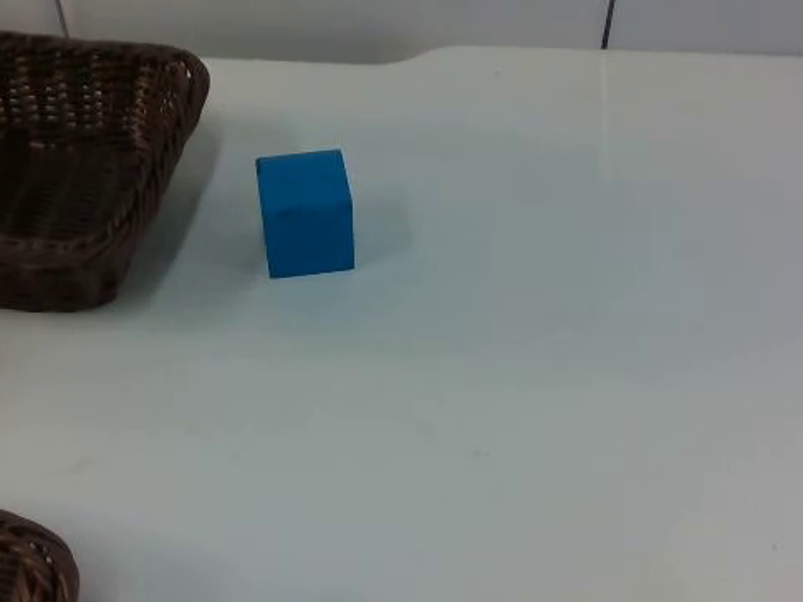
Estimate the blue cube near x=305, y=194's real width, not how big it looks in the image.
Close to 4.9 cm.

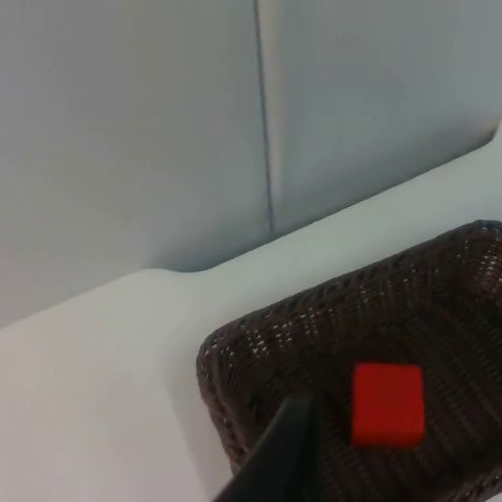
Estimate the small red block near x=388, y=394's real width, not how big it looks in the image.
Close to 5.1 cm.

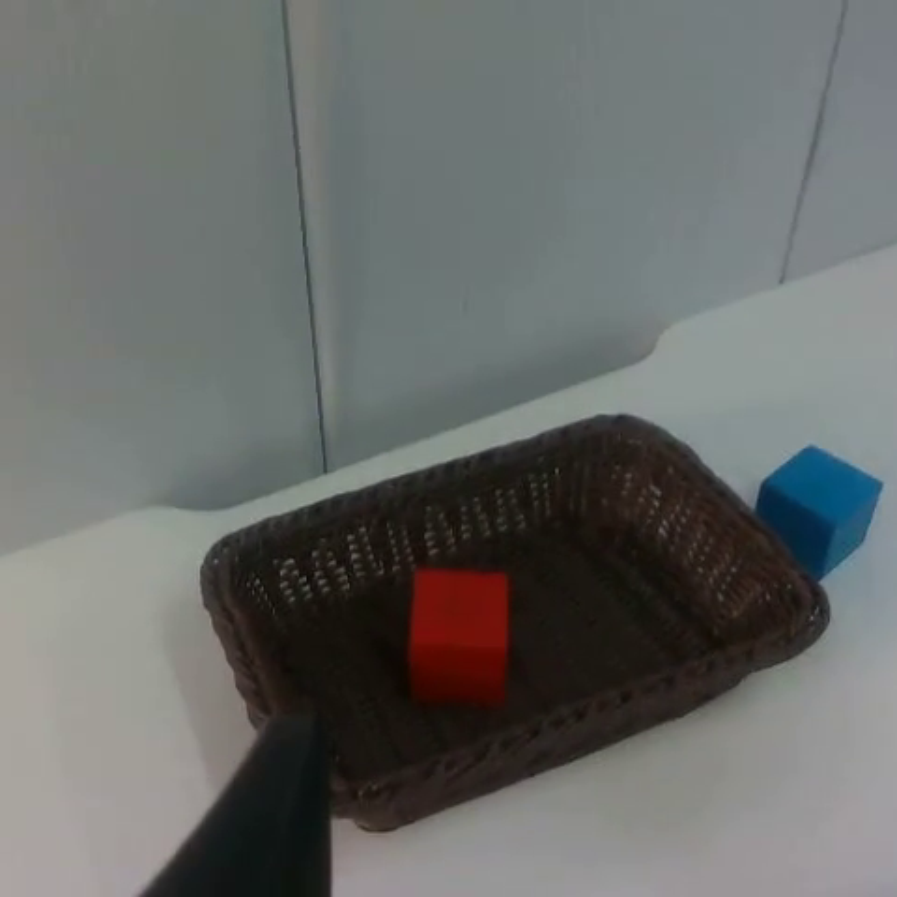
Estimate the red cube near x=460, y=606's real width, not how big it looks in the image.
Close to 4.8 cm.

